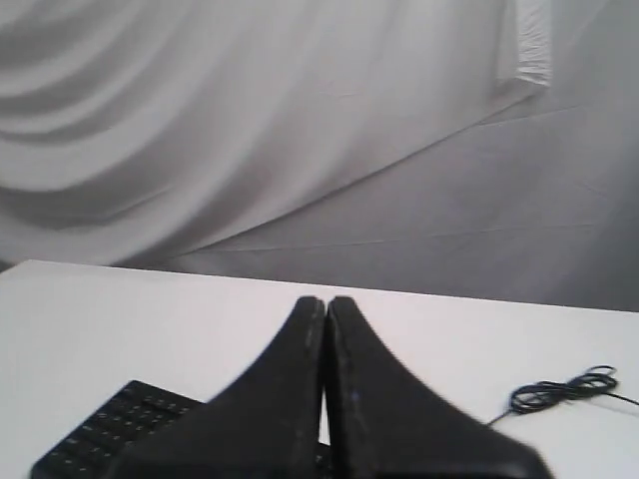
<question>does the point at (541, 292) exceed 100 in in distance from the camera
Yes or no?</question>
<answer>no</answer>
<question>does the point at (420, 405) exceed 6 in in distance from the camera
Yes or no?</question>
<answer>no</answer>
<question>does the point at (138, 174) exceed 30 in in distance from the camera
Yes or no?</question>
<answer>yes</answer>
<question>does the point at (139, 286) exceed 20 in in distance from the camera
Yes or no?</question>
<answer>yes</answer>
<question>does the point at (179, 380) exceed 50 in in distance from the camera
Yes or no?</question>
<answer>no</answer>
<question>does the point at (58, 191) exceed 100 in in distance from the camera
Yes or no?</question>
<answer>no</answer>
